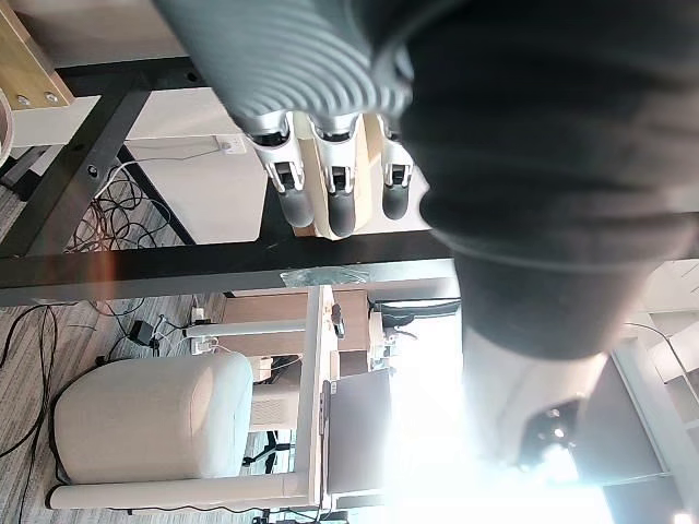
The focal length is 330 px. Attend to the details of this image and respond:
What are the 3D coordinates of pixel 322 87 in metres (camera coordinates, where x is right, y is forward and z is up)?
(-0.008, 0.068, 0.037)

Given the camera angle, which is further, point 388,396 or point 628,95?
point 388,396

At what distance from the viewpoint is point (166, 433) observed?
2.558ft

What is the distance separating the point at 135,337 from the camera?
3.393 ft

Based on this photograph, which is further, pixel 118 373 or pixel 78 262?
pixel 118 373

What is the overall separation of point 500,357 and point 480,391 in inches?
0.42

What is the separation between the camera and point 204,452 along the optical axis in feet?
2.609

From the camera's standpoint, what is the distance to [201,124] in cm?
39.7

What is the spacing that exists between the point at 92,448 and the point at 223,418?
0.993ft

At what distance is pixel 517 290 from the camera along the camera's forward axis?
0.057m

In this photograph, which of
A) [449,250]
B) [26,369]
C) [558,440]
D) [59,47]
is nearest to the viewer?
[558,440]

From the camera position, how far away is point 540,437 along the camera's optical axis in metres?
0.073

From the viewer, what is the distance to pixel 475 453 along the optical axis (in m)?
0.087

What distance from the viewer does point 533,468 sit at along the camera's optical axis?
82mm

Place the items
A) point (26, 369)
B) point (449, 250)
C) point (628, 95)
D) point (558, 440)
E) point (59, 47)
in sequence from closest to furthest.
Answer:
1. point (628, 95)
2. point (558, 440)
3. point (449, 250)
4. point (59, 47)
5. point (26, 369)

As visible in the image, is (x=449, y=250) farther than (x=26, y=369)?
No

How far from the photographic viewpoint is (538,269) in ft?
0.179

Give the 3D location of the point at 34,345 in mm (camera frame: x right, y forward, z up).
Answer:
(-802, 800, -189)

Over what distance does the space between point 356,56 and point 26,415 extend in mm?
1143

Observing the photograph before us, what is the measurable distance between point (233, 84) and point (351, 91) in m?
0.026

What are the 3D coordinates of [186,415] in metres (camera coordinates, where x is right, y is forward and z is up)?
(-0.418, 0.787, -0.351)

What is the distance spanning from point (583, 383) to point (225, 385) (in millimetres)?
960

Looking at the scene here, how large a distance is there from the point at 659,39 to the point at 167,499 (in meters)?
1.057
